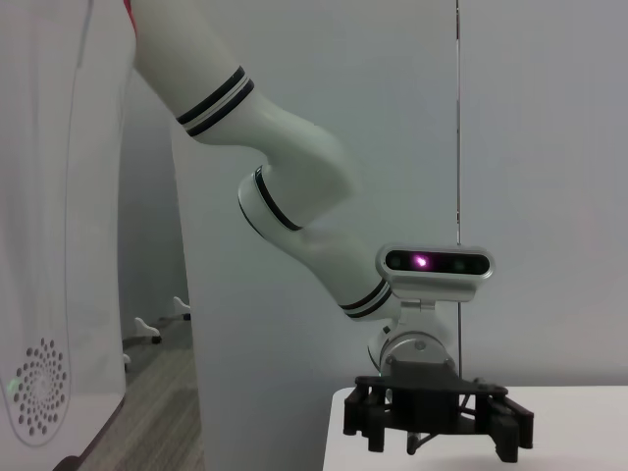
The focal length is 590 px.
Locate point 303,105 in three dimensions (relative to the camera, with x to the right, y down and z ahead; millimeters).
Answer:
(-24, -183, 827)

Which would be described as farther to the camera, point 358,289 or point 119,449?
point 119,449

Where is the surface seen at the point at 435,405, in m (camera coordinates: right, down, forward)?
(0.087, 0.128, 0.454)

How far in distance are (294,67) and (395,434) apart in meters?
0.499

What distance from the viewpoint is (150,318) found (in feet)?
8.774

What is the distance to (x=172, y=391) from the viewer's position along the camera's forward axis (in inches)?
88.78

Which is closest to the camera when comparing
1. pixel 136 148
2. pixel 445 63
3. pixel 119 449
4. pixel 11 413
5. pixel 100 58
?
pixel 11 413

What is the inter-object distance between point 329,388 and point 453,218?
32.0cm

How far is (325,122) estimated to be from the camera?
831mm

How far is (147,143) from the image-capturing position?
2.472m

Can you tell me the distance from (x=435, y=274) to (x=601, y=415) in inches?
16.26

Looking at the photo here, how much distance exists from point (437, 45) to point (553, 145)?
209 millimetres

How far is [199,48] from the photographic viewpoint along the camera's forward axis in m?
0.445

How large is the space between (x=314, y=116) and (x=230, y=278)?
269 millimetres

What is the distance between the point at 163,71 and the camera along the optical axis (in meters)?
0.441

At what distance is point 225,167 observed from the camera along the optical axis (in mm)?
851

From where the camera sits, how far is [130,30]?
36.1 centimetres

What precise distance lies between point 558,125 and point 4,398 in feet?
2.475

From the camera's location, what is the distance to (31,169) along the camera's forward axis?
10.02 inches

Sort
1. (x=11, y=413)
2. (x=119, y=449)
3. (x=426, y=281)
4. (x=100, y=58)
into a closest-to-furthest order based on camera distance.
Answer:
(x=11, y=413) → (x=100, y=58) → (x=426, y=281) → (x=119, y=449)

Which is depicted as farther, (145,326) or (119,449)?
(145,326)

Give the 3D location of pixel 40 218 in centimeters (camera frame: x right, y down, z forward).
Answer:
(-12.3, -0.8, 26.3)
